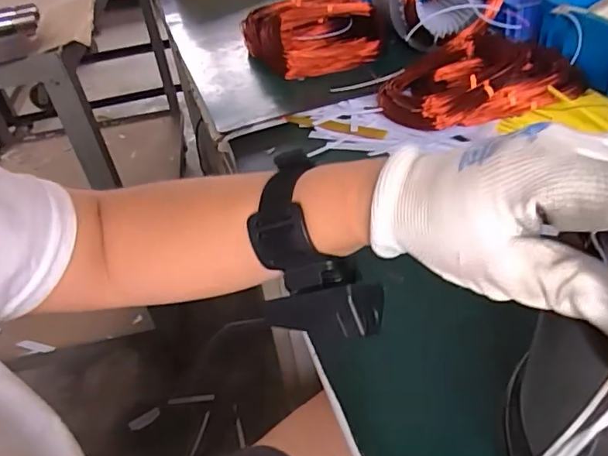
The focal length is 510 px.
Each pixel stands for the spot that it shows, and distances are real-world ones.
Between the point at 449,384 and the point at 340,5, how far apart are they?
1.826 ft

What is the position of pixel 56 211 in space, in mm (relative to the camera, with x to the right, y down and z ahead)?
(-141, -10, 296)

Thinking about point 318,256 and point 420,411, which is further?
point 420,411

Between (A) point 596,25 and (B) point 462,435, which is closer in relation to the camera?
(B) point 462,435

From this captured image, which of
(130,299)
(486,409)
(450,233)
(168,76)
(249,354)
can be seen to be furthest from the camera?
(168,76)

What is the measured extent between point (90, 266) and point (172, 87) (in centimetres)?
187.4

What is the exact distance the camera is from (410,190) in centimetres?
23.3

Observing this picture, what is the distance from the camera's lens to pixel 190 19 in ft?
3.430

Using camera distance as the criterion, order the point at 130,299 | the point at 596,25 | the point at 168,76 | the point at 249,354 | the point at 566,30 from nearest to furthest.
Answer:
the point at 130,299 < the point at 596,25 < the point at 566,30 < the point at 249,354 < the point at 168,76

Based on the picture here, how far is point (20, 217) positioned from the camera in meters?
0.277

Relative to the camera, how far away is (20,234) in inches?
10.83

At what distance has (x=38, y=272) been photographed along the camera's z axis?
0.948 ft

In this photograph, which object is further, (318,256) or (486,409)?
(486,409)

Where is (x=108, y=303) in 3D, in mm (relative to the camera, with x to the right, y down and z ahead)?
(-129, 50, 343)

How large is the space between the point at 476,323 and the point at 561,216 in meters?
0.240

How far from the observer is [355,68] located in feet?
2.330

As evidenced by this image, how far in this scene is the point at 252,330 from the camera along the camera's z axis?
144.5cm

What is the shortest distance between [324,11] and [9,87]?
478mm

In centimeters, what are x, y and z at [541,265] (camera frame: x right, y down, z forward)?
(9.0, 1.4, 19.4)

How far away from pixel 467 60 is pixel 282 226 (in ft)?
1.541

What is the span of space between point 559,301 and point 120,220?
258 millimetres

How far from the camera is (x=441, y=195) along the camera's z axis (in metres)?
0.215

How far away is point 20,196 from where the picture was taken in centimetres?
28.8
